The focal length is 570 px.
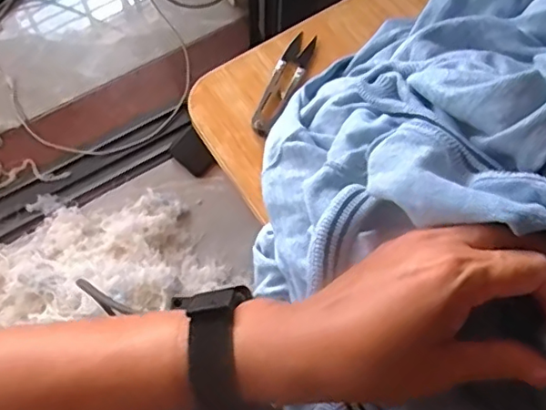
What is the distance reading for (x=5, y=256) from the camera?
897 mm

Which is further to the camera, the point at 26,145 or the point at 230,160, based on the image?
the point at 26,145

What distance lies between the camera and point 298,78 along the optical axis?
453 millimetres

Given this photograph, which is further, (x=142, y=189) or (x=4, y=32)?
(x=4, y=32)

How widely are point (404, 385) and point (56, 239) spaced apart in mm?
738

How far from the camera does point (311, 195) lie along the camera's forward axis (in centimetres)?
33.6

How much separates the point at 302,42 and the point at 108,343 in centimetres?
30.3

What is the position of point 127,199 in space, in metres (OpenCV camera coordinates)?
(-0.244, -0.010, 0.954)

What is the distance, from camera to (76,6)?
3.894 feet

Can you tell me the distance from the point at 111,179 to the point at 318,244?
0.718 m

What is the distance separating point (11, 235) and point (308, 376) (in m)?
0.797

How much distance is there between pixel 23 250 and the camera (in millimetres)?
893

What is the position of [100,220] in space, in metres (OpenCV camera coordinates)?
(-0.280, 0.024, 0.920)

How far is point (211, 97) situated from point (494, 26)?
0.696 feet

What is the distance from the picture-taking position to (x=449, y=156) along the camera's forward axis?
0.285 meters

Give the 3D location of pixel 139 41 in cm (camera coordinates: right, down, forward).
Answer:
(-24.7, -30.3, 105.0)

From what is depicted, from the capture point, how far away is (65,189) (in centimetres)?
95.3

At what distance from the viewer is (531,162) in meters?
0.274

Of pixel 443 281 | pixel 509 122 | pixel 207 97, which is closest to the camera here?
pixel 443 281

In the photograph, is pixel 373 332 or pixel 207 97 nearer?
pixel 373 332

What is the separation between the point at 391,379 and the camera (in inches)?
10.05

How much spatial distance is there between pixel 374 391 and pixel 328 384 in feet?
0.071

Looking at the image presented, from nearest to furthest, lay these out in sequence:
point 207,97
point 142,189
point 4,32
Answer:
1. point 207,97
2. point 142,189
3. point 4,32
